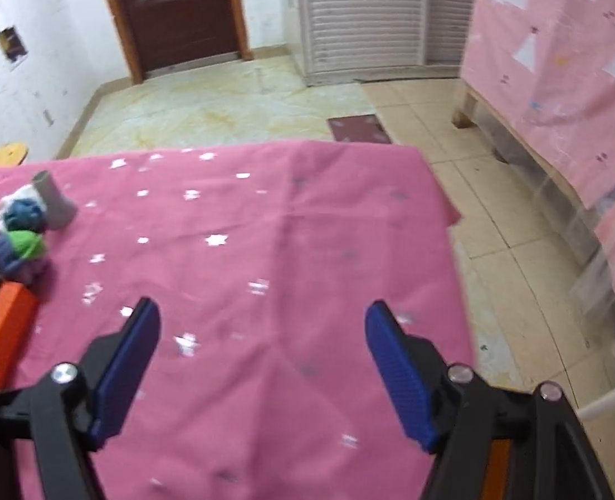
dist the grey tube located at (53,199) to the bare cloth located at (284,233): 0.2 meters.
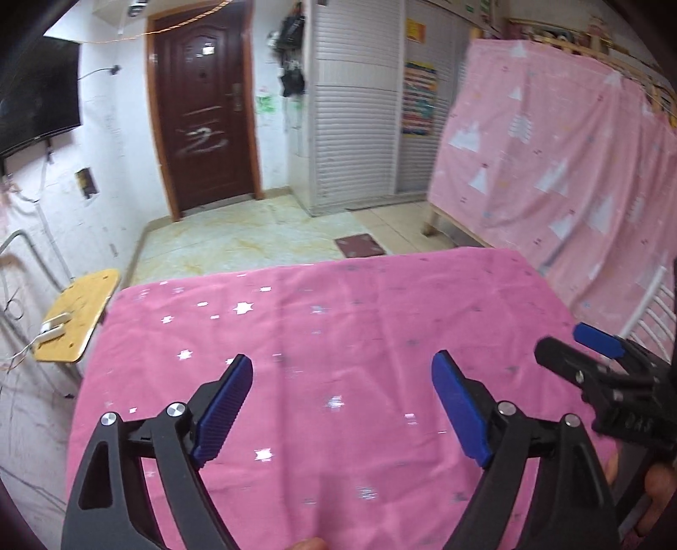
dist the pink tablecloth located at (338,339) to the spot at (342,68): 1.8 meters.
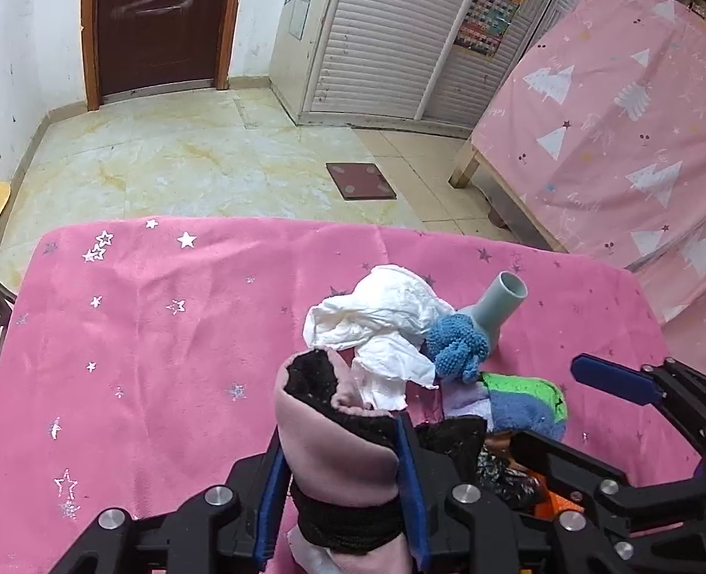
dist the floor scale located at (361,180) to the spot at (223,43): 1.3 meters.
